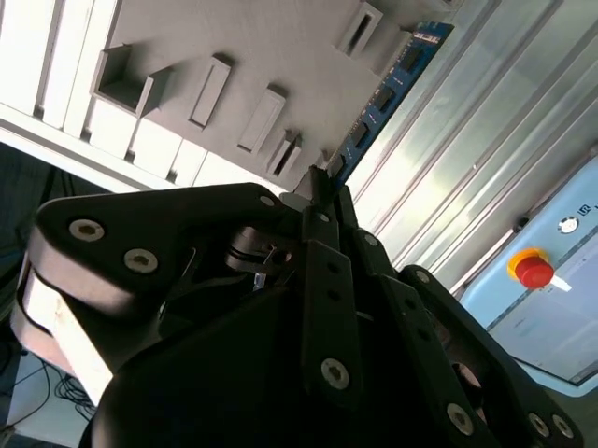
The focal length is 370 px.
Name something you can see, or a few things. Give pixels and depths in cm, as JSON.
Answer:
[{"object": "ram", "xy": [388, 93], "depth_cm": 14.7}, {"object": "red button", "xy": [534, 271], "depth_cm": 32.7}]

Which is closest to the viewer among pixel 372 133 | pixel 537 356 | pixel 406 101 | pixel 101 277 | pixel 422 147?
pixel 101 277

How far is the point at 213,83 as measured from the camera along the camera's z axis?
284 mm

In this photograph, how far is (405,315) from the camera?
0.091m

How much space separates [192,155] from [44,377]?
65.82 inches

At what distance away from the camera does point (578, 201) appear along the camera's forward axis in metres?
0.312

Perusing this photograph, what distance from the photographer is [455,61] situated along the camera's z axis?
0.287 meters

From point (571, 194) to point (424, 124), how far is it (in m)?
0.138

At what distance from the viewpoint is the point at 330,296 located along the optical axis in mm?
88

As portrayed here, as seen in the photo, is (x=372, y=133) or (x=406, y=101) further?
(x=406, y=101)

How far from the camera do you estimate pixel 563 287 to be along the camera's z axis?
36.4cm

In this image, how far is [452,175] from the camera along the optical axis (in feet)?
1.104

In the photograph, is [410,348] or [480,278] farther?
[480,278]

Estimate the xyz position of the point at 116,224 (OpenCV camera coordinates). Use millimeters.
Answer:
(-39, 1, 79)

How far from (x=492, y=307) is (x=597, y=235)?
11.3cm

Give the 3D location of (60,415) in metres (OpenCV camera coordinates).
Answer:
(-1.035, 0.849, 1.593)

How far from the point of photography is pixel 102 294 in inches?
2.73

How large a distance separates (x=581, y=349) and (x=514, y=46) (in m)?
0.342
